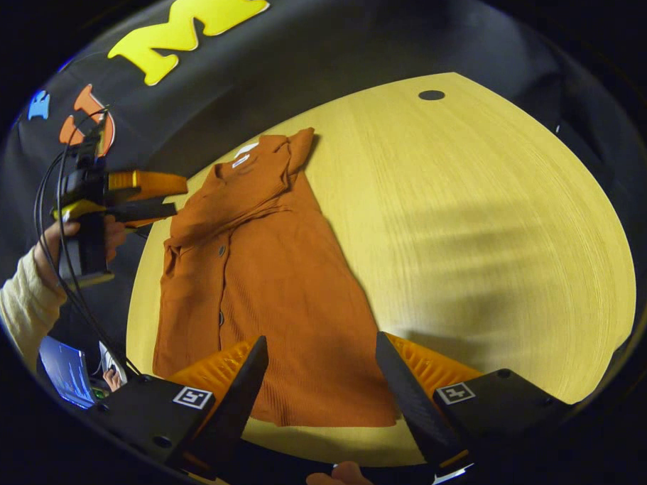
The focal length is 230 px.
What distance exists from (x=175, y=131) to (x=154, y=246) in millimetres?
440

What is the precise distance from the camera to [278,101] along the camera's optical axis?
45.0 centimetres

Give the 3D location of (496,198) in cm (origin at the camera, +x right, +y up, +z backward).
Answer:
(19.4, 5.6, -19.6)

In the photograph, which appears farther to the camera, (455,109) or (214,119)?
(214,119)

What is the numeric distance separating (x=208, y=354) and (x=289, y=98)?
2.035 ft

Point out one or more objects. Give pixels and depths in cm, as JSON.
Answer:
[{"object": "tabletop", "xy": [469, 218], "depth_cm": 20.6}, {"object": "garment", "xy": [263, 268], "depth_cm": 30.4}]

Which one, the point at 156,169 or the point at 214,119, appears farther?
the point at 156,169

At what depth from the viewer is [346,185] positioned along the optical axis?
0.311 meters

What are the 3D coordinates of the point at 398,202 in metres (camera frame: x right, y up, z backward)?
(0.089, 0.054, -0.258)

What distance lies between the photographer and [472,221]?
0.663ft

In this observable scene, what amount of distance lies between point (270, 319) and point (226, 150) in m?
0.591

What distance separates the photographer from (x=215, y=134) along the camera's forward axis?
0.516 metres

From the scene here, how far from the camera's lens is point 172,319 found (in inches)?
14.23

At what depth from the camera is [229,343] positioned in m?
0.257

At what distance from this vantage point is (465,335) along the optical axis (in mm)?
159

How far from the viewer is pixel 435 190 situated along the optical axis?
0.788 ft

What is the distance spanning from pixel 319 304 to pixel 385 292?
0.072 metres

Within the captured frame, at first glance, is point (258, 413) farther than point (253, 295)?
No
